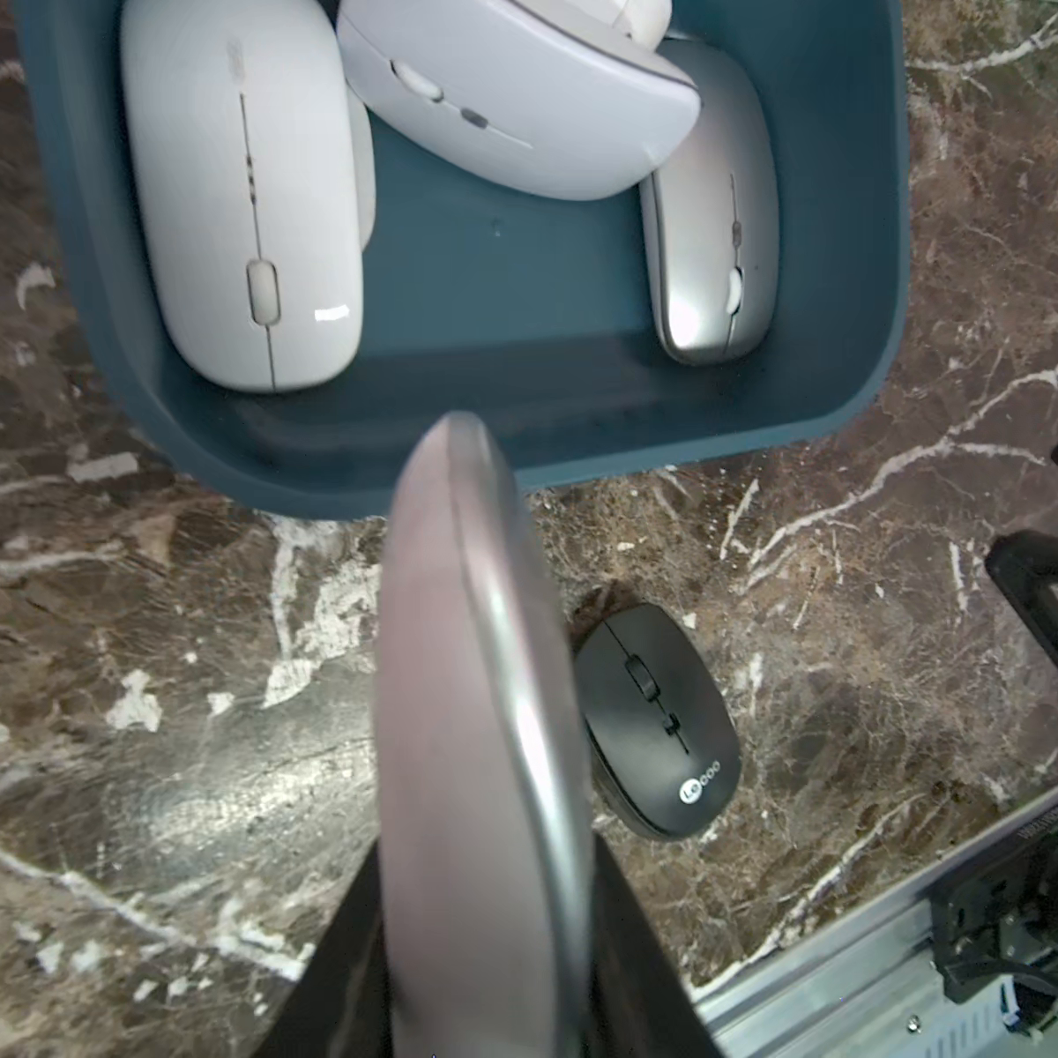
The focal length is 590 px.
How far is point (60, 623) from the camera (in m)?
0.175
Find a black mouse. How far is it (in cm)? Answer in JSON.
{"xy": [663, 736], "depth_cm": 22.5}
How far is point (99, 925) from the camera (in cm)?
18.5
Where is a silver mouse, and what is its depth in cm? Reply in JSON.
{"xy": [711, 196], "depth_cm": 21.3}
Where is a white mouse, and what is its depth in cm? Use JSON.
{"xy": [246, 119], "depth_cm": 15.3}
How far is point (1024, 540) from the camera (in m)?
0.171
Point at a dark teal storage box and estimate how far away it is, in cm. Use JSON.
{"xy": [510, 328], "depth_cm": 21.6}
